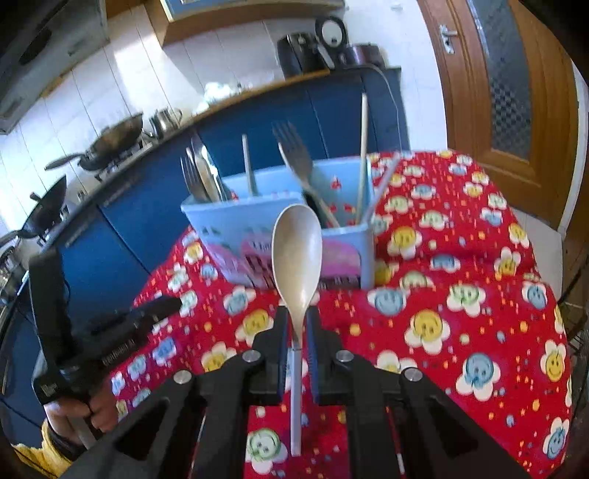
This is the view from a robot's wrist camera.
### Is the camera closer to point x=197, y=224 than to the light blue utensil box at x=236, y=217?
nope

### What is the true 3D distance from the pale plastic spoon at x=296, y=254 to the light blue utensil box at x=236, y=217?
0.084 m

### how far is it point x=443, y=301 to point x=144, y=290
0.428 m

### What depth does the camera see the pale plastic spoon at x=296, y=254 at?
0.134 m

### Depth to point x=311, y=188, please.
0.200 m

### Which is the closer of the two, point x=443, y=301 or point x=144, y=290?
point x=443, y=301

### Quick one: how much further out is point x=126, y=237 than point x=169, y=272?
0.223 m

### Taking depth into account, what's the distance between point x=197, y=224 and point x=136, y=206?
0.514 m

